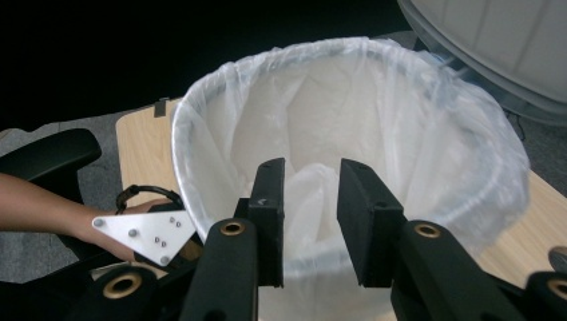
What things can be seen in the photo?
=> Lined bin, table, gripper, a person's arm, chair armrest, grey lid
Which is at less depth: pixel 425,142 or pixel 375,130?
=> pixel 425,142
Estimate the distance between the camera and the thin white bag near 373,121. [inches]
=> 11.7 inches
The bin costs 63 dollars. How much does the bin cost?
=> The bin costs 63 dollars.
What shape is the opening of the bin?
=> The opening of the bin is rounded.
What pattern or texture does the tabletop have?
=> Light wood grain
